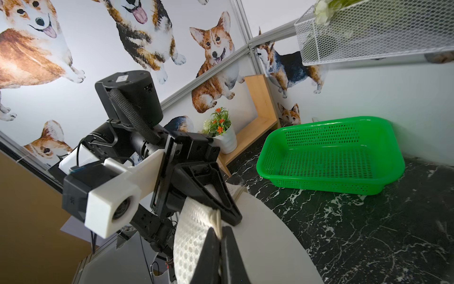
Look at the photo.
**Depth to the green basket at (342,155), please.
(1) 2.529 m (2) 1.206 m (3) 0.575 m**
3

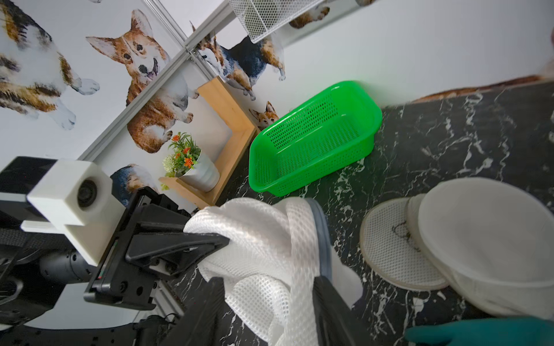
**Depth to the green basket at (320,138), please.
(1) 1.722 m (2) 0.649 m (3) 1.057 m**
2

